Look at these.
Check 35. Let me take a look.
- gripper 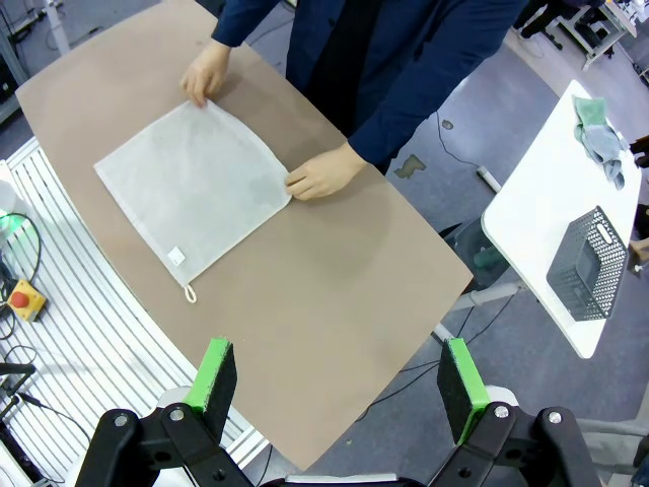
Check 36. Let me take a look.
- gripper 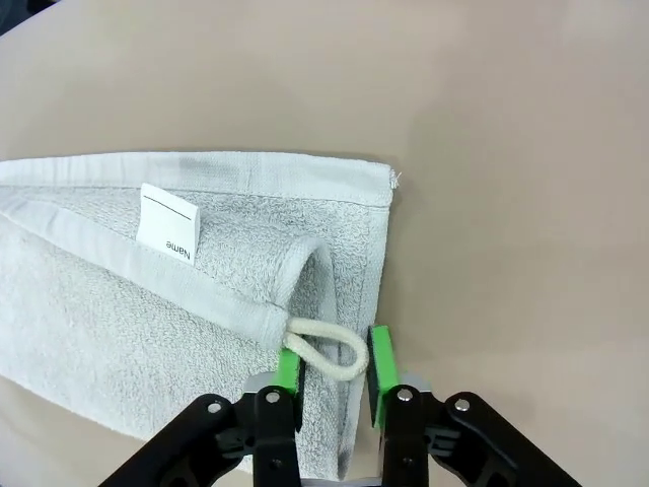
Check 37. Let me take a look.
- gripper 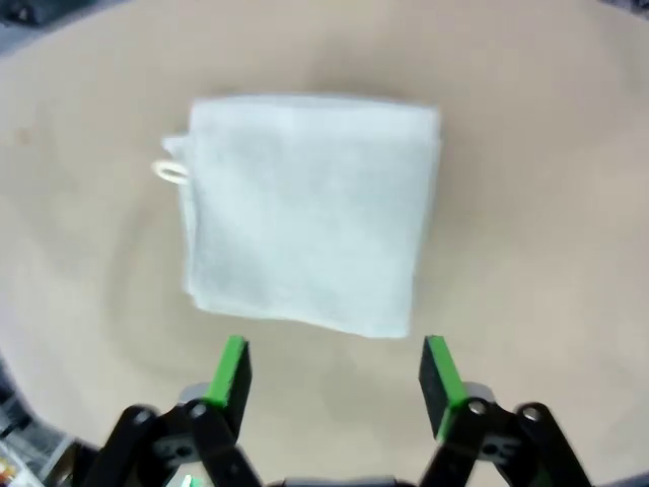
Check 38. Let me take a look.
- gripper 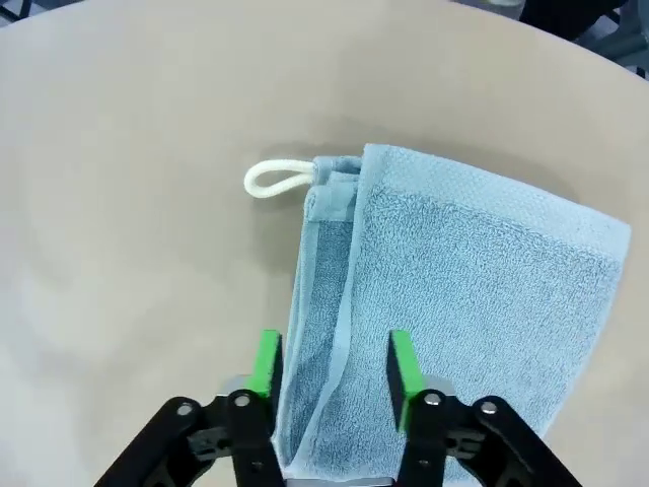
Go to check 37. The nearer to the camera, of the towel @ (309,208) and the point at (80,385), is the towel @ (309,208).
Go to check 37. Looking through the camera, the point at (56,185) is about 29.8 cm away.
